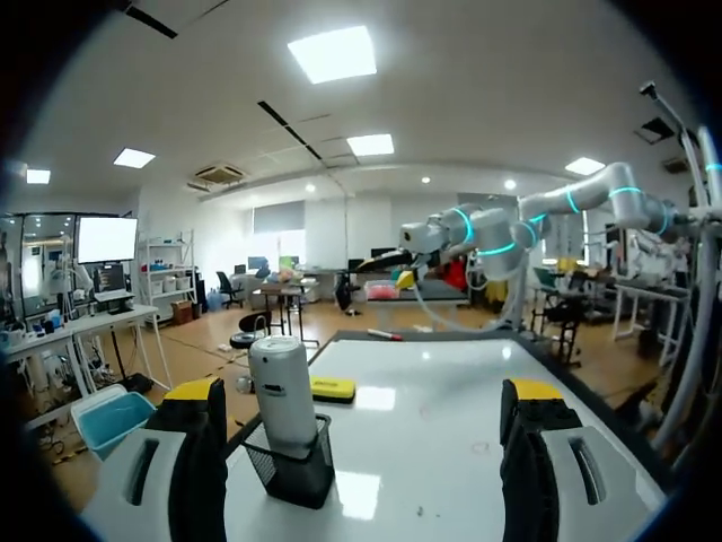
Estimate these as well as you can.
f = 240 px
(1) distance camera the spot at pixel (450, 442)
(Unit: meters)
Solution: ~0.279 m
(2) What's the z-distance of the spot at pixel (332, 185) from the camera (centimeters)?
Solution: ~452.6 cm
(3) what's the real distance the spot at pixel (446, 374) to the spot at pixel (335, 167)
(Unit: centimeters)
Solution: ~400.7 cm
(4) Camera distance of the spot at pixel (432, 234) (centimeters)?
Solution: ~53.8 cm
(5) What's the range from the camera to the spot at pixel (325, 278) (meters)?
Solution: ~5.482 m
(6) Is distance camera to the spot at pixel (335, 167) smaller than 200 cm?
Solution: no
